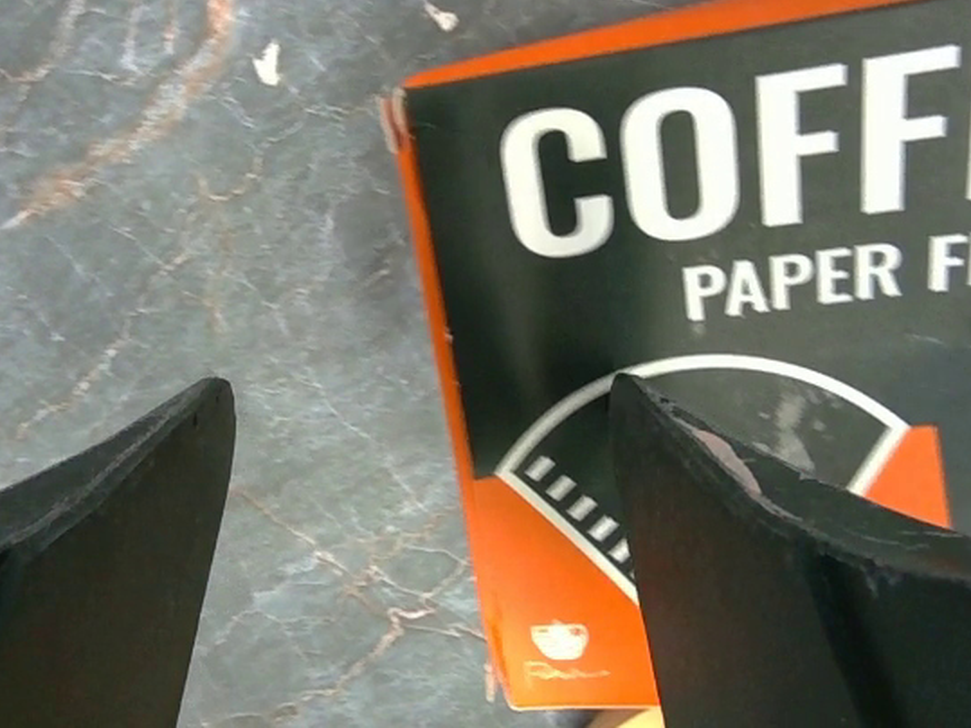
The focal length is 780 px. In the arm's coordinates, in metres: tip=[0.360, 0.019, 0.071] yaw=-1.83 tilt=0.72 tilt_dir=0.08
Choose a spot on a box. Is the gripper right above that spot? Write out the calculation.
Box: pixel (800, 197)
Where the gripper would land: (425, 387)
Gap right in the picture ≈ 0.065 m
Gap up in the picture ≈ 0.039 m
Picture right, in the arm's axes = (cos(yaw), sin(yaw)) = (cos(-1.83), sin(-1.83)) = (-0.256, -0.967)
Picture up, in the arm's axes = (-sin(yaw), cos(yaw)) = (0.967, -0.256)
Move = gap right · picture right + gap up · picture up = 0.065 · (-0.256, -0.967) + 0.039 · (0.967, -0.256) = (0.021, -0.073) m
Target = tip + move = (0.360, 0.019) + (0.021, -0.073) = (0.381, -0.054) m
Length of the move = √(0.021² + (-0.073)²) = 0.076 m
Lined up (within 0.02 m)? 0.076 ≥ 0.02, so no
